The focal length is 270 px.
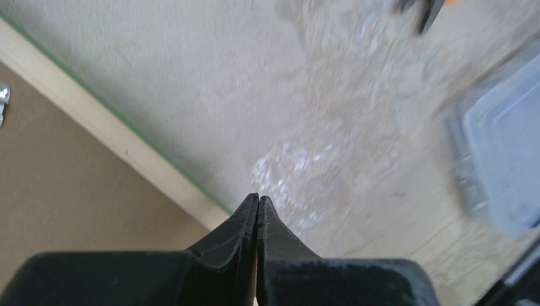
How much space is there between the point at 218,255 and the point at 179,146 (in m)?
0.121

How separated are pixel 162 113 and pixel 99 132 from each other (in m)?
0.037

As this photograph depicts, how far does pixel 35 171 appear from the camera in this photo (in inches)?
5.96

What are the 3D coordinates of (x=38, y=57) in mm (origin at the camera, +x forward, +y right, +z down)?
(137, -119, -50)

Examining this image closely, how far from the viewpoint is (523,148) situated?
0.248 metres

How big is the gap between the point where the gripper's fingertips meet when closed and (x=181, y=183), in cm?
4.6

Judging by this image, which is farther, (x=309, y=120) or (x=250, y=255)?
(x=309, y=120)

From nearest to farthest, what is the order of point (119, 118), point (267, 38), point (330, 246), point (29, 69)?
point (29, 69) → point (119, 118) → point (267, 38) → point (330, 246)

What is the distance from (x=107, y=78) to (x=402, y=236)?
27.1 cm

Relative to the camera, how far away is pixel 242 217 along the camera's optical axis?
0.348 feet

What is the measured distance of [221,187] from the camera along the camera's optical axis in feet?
0.629

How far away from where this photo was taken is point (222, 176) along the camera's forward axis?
0.191m

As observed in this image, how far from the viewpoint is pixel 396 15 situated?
22.1cm

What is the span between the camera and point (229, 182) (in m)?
0.193

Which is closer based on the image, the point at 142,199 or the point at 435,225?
the point at 142,199

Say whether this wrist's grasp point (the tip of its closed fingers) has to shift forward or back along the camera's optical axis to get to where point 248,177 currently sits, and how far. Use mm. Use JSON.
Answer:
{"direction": "forward", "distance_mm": 49}

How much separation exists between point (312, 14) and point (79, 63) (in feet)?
0.503

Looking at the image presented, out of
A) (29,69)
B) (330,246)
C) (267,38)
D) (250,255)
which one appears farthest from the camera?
(330,246)

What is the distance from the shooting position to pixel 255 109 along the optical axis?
0.192 metres

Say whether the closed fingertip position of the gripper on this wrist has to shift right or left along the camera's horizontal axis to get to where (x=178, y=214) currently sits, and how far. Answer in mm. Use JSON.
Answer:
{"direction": "left", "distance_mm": 51}

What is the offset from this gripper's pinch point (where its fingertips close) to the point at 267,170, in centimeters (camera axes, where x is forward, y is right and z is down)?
(5.4, 0.3, -1.3)

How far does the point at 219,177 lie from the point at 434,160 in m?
0.203

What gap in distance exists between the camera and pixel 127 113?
16.5cm

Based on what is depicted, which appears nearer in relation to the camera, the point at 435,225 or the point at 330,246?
the point at 330,246

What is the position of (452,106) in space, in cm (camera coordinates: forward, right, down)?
(25.7, 16.9, -4.6)

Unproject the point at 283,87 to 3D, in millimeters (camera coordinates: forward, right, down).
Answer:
(197, 6, -49)
